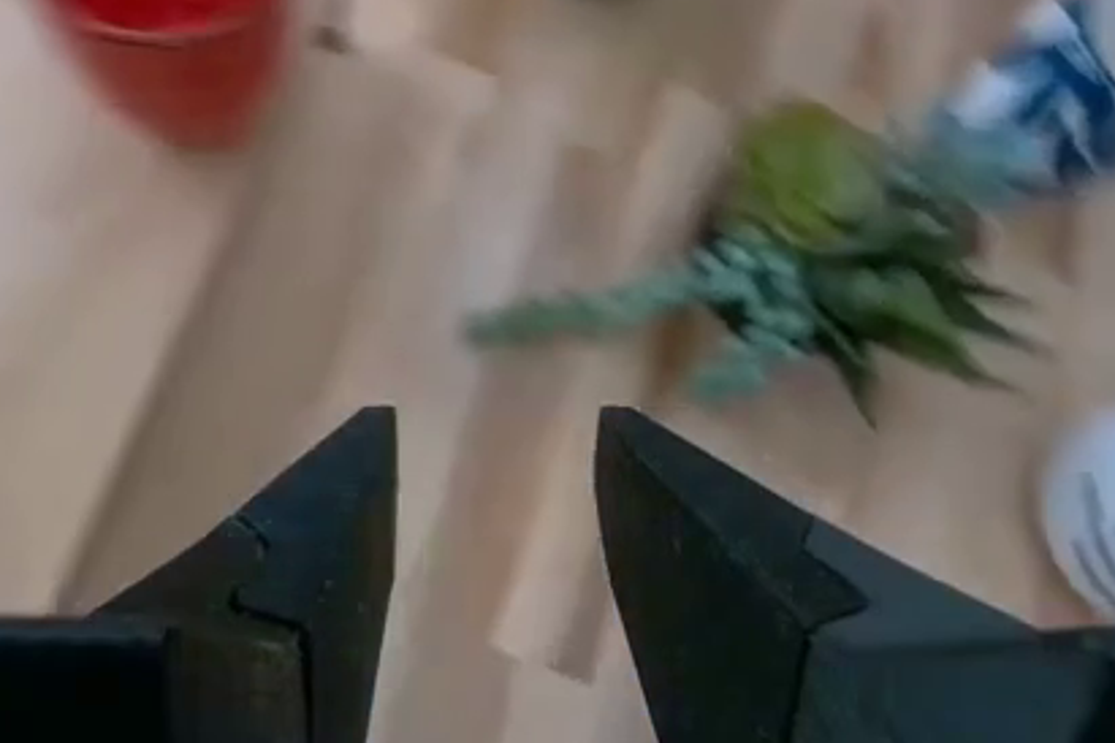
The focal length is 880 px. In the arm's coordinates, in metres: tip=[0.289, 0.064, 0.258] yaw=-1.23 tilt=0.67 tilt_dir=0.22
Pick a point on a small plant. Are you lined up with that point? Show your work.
Small plant: pixel (823, 264)
Spot straight below the gripper: (398, 541)
Offset right in the picture ≈ 0.157 m
Offset up in the picture ≈ 0.098 m
Picture right, in the arm's axes = (cos(yaw), sin(yaw)) = (cos(-1.23), sin(-1.23)) = (0.334, -0.942)
Picture up, in the arm's axes = (-sin(yaw), cos(yaw)) = (0.942, 0.334)
Move = offset right · picture right + offset up · picture up = 0.157 · (0.334, -0.942) + 0.098 · (0.942, 0.334) = (0.145, -0.115) m
Goal = tip + move = (0.289, 0.064) + (0.145, -0.115) = (0.434, -0.051) m
Length of the move = √(0.145² + (-0.115)²) = 0.185 m
Lined up (within 0.02 m)? 0.185 ≥ 0.02, so no
